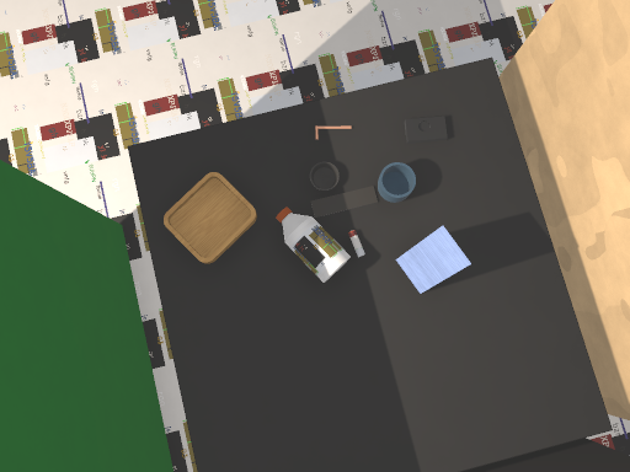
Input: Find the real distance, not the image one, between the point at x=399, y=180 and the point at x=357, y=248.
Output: 16 cm
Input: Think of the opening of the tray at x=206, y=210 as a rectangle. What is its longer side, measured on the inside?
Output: 12 cm
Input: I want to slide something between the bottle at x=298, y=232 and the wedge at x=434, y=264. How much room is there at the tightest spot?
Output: 9 cm
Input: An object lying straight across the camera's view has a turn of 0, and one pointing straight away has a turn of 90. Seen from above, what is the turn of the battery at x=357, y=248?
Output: 68 deg
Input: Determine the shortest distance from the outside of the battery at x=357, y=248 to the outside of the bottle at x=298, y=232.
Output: 2 cm
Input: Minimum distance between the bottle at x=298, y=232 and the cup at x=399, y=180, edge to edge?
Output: 13 cm
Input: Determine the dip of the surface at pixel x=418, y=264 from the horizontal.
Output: 63 deg
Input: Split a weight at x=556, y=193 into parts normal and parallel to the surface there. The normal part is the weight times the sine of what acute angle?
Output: 0 deg
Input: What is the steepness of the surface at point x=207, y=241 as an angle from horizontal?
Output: 0 deg
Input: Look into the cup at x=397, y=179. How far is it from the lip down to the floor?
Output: 4 cm
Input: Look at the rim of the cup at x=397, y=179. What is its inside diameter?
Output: 6 cm
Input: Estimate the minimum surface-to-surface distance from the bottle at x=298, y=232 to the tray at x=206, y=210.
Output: 4 cm
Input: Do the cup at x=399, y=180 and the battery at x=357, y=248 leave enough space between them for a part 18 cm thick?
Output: no
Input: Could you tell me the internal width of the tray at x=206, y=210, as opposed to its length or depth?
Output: 11 cm
